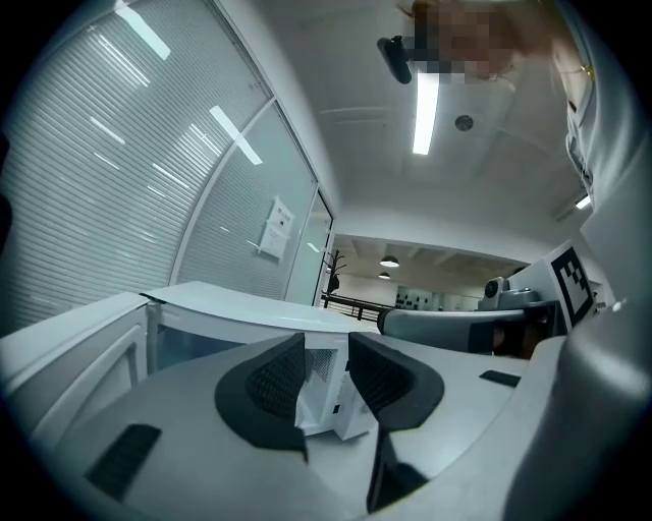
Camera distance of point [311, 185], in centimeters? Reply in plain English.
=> The z-distance from the camera to point [311, 185] is 170 cm.
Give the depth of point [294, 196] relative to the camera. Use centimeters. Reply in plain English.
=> Point [294, 196] appears at a camera distance of 144 cm.
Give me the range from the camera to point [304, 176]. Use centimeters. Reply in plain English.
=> The z-distance from the camera to point [304, 176] is 153 cm.
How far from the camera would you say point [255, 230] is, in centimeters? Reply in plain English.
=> The camera sees point [255, 230] at a depth of 104 cm.
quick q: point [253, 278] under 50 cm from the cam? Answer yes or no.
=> no
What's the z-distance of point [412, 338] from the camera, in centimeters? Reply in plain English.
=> The distance between the lens and point [412, 338] is 8 cm.
